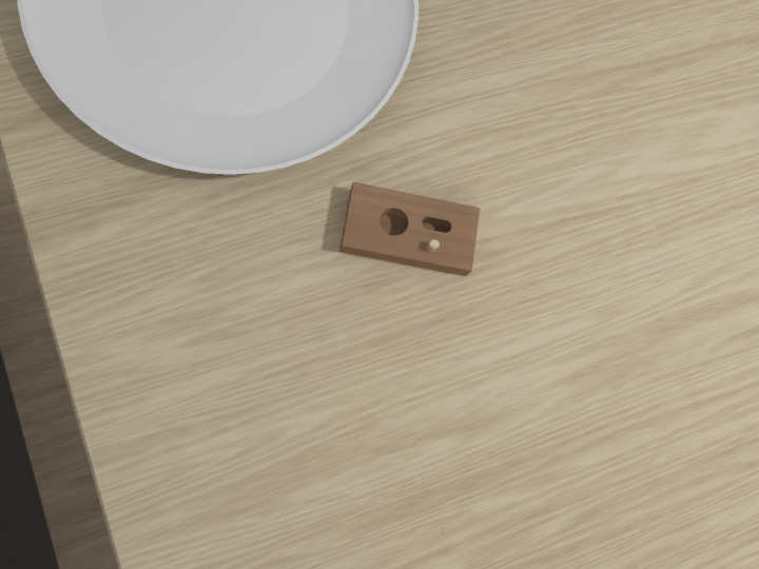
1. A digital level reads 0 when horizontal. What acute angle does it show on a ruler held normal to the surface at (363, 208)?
90 deg.
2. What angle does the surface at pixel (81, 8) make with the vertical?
76 deg.
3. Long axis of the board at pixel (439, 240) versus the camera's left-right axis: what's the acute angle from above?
9 deg.
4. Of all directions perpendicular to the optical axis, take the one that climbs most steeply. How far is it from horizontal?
15 deg.
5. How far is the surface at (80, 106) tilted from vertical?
58 deg.
